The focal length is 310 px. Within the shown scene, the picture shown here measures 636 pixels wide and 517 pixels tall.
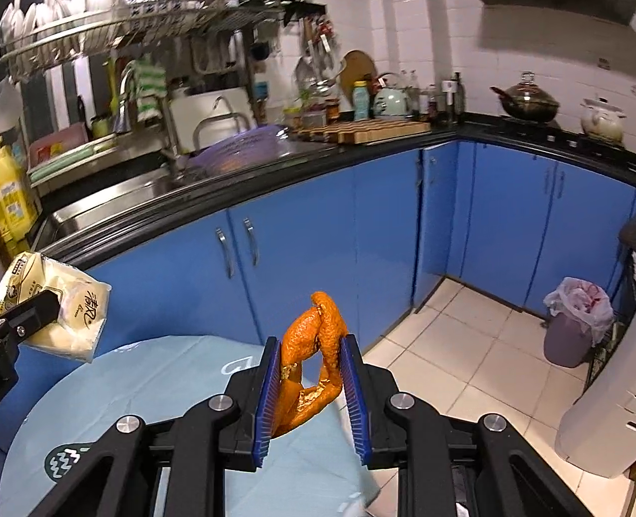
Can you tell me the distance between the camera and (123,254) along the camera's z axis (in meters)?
0.45

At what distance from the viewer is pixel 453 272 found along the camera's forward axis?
4.908ft

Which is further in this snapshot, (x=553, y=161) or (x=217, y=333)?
(x=553, y=161)

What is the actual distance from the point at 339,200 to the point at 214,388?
1.821ft

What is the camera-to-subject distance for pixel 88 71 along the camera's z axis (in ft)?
2.19

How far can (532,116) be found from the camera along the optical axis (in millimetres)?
1054

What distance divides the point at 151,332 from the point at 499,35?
2.02 metres

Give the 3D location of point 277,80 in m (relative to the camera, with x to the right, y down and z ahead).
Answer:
(-0.158, -0.728, 1.100)

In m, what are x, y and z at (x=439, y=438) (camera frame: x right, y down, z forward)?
(0.029, 0.043, 0.060)

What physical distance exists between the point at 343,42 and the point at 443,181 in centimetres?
84.5

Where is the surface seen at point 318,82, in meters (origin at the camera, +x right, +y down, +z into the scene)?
(0.004, -0.770, 1.190)

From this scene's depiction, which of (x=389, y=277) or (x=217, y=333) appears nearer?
(x=217, y=333)

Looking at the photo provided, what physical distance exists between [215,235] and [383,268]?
64.0 centimetres

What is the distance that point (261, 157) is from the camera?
76.6 cm

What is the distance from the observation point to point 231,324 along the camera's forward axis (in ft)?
2.18

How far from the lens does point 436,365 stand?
1082mm

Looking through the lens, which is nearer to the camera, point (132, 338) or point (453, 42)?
point (132, 338)

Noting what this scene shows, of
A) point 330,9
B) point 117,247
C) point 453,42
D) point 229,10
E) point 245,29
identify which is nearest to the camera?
point 117,247

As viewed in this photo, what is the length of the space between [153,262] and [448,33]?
6.226 ft

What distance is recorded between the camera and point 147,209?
50.0 centimetres

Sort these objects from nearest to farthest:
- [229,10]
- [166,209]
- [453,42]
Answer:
1. [166,209]
2. [229,10]
3. [453,42]

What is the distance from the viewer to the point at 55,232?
23.98 inches

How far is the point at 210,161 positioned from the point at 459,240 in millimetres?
1187
